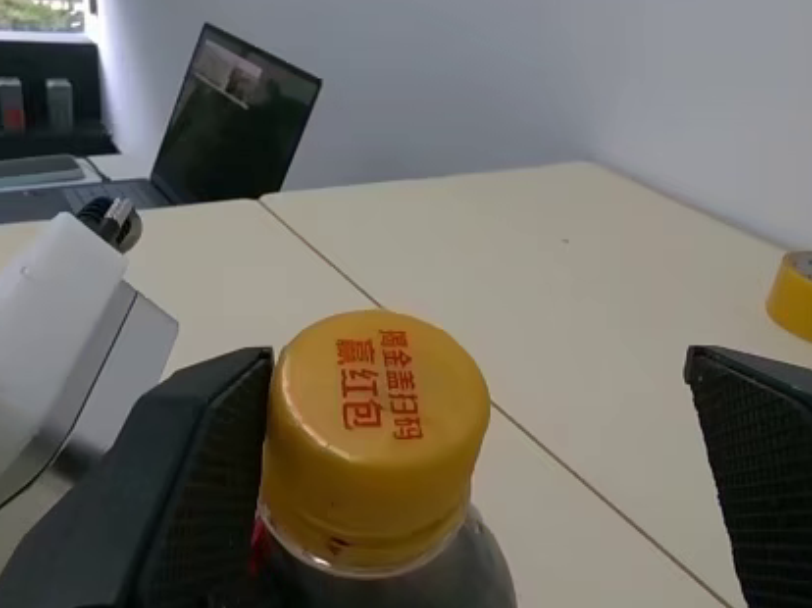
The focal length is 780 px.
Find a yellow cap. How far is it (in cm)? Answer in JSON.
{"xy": [379, 410], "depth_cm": 8.8}
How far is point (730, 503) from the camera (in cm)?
9.1
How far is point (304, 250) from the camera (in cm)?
54.2
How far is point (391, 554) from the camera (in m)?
0.091
